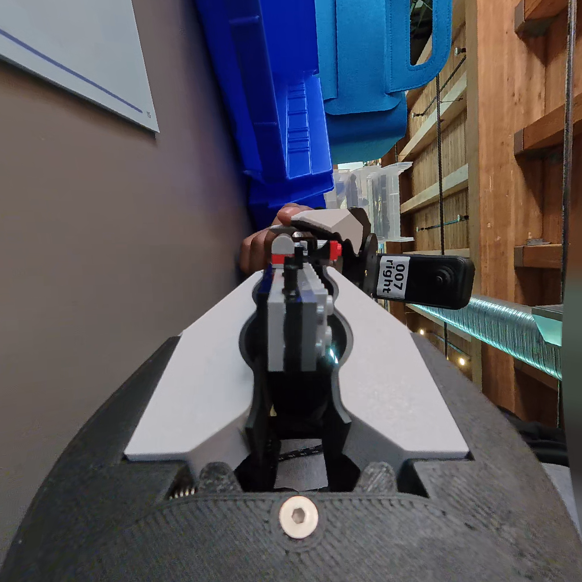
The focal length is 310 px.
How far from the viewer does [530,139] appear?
3.24 meters

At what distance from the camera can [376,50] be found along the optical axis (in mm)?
549

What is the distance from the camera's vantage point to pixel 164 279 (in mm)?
162

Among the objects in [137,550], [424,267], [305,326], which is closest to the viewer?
[137,550]

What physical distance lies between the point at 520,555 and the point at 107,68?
0.619 ft

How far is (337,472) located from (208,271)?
0.20 meters

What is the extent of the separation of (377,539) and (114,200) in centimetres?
13.8

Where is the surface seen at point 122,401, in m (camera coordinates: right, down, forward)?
(-0.040, 0.027, 0.074)

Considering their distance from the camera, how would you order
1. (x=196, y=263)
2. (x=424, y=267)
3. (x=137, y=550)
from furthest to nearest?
1. (x=424, y=267)
2. (x=196, y=263)
3. (x=137, y=550)

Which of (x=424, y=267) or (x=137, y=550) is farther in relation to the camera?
(x=424, y=267)

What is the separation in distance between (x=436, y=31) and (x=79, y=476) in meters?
0.71

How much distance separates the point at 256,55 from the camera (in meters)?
0.26

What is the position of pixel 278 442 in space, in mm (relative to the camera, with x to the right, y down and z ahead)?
(-13, 169, 340)

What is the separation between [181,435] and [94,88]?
128 mm

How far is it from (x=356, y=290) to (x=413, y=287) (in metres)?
0.19

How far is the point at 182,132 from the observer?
205 millimetres

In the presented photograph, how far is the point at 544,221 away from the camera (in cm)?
353.5

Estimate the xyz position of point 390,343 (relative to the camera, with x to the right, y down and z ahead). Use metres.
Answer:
(0.029, 0.016, 0.090)

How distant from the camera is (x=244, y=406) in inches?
2.83

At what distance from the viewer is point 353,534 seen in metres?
0.05

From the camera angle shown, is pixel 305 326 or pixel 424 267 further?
pixel 424 267

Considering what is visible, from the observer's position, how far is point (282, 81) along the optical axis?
0.50 meters
